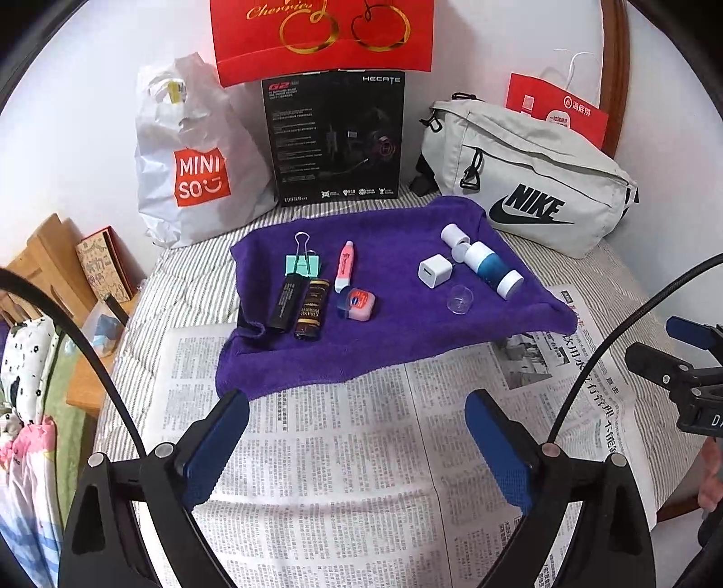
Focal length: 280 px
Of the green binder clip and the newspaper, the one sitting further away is the green binder clip.
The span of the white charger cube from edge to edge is 4.0 centimeters.
